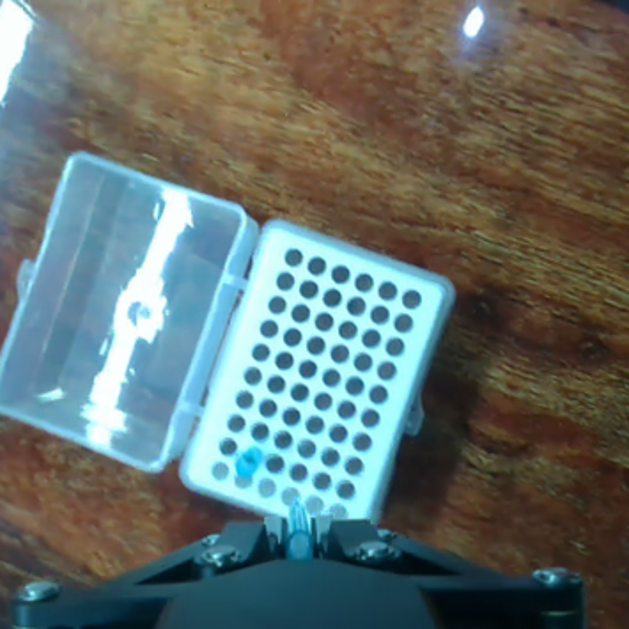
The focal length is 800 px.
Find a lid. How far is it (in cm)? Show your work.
Position in the image: (132, 286)
Endpoints: (77, 441), (164, 183)
Size in pixels = √((164 − 77)² + (441 − 183)²) = 272 px
Physical size ≈ 12.9 cm
Depth = focal length × physical size ÷ size in pixels = 800 × 12.9 ÷ 272 = 37.9 cm
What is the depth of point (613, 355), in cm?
38.7
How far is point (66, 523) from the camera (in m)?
0.395
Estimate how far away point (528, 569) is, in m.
0.389
